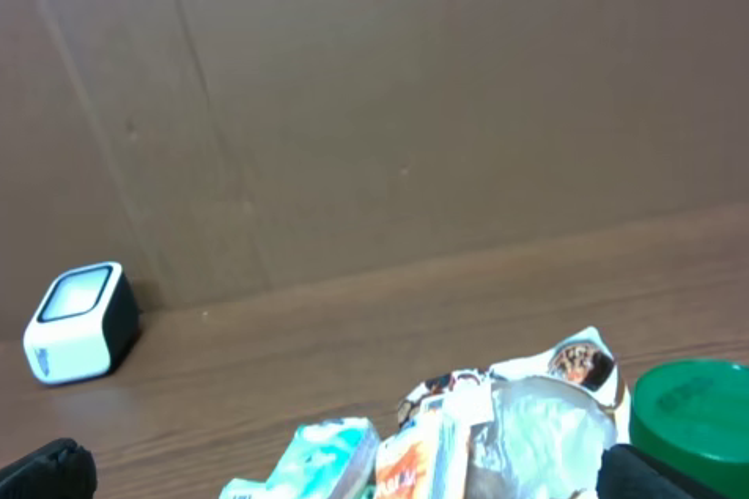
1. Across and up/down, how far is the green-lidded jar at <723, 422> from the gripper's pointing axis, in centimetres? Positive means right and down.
[14, 5]
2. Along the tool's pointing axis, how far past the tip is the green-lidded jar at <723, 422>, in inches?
3
